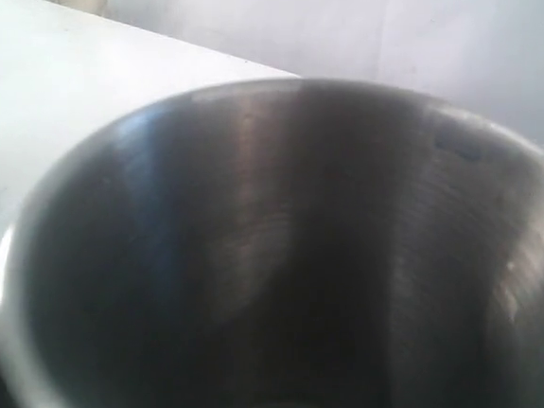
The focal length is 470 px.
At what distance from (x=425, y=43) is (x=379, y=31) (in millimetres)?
42

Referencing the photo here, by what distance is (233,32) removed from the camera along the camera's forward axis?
0.500m

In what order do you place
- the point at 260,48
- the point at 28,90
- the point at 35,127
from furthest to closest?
the point at 260,48
the point at 28,90
the point at 35,127

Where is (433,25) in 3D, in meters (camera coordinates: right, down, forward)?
(0.135, -0.150, 0.387)

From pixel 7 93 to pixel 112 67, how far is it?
8.4 centimetres

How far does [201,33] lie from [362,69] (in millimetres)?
196

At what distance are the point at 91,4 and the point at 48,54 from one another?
20.7 cm

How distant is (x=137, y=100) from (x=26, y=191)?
120 mm

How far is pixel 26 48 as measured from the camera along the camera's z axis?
44.7cm

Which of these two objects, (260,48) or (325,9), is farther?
(260,48)

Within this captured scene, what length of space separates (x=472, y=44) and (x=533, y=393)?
0.364 m

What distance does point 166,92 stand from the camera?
1.198ft

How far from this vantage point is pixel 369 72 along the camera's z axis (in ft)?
1.441

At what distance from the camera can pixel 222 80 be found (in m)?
0.384

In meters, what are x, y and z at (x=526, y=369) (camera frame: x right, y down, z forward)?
(0.042, 0.028, 0.079)

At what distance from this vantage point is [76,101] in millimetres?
354

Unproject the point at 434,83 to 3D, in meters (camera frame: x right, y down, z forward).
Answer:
(0.144, -0.107, 0.411)

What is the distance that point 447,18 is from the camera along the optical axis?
0.379 metres

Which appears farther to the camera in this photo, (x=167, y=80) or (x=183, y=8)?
(x=183, y=8)

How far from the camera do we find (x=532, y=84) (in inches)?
14.57

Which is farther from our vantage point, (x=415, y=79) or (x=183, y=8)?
(x=183, y=8)

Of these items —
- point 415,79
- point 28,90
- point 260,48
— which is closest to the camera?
point 28,90

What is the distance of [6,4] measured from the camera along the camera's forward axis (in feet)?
1.869
